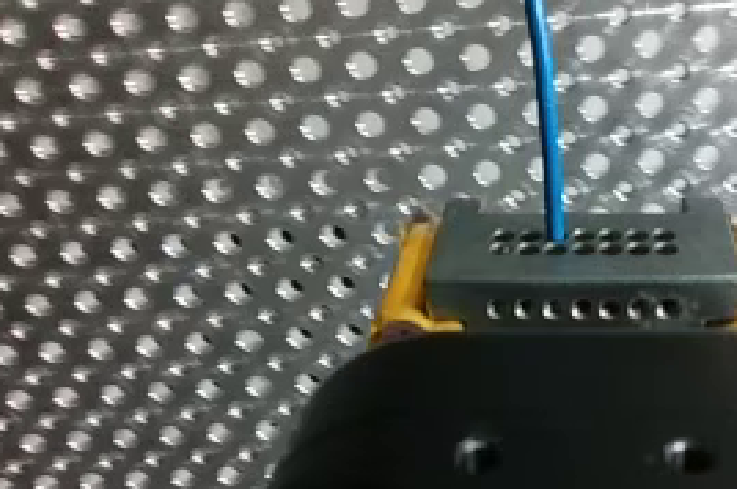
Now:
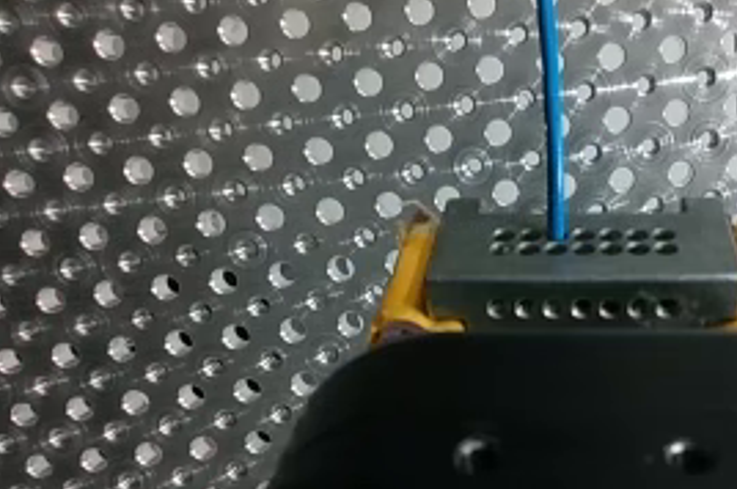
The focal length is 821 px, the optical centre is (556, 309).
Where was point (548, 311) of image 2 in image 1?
moved
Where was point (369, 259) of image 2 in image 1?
hidden
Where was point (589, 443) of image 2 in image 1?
on the gripper
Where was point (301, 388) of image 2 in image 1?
hidden
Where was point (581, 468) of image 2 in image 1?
on the gripper
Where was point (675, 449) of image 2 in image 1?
on the gripper
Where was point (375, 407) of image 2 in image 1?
on the gripper
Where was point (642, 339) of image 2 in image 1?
on the gripper
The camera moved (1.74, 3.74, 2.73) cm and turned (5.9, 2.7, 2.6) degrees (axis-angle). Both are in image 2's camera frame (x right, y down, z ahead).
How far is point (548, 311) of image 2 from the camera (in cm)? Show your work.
Same point in image 1: it moved, so can't triangulate
Estimated depth ≈ 11.4 cm
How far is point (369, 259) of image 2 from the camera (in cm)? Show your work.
Same point in image 1: hidden, so can't triangulate
Estimated depth ≈ 28.6 cm
